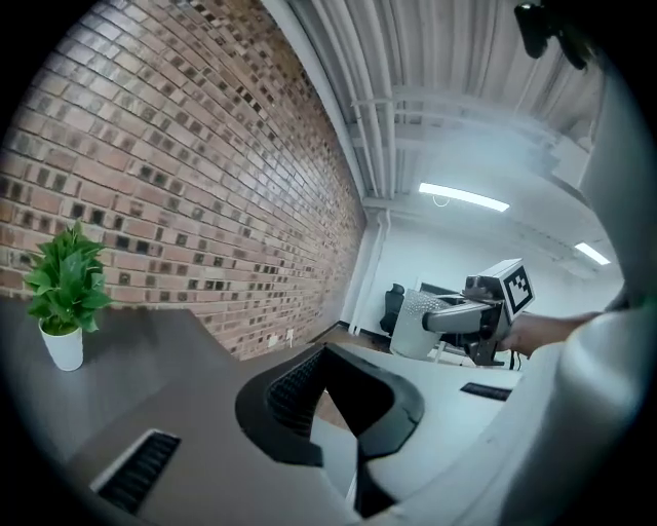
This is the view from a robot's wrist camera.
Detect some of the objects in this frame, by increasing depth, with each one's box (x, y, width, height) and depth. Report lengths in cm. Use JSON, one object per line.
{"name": "white perforated panel", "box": [390, 290, 60, 70], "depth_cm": 17.9}
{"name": "black office chair", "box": [380, 284, 24, 52], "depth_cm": 264.3}

